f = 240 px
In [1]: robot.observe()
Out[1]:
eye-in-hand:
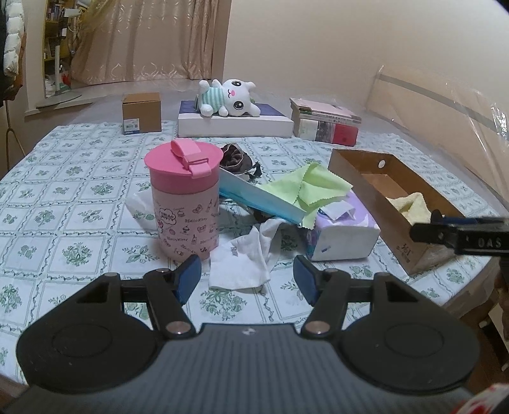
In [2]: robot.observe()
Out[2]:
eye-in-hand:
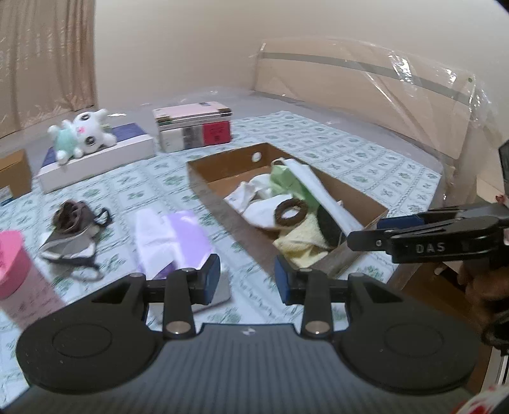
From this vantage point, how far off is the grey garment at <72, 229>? Its depth is about 30.4 centimetres.
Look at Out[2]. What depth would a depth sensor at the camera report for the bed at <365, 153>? I'd estimate 76.7 centimetres.
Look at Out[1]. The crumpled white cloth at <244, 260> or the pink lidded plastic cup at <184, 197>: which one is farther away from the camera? The crumpled white cloth.
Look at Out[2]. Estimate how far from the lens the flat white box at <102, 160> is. 54.6 centimetres from the camera.
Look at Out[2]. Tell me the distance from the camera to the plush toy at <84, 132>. It's 49.8 centimetres away.
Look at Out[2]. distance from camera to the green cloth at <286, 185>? That's 41.5 centimetres.
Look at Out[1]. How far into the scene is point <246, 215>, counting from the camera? I'd estimate 39.4 centimetres.
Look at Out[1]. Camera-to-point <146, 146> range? Looks like 57.6 centimetres.
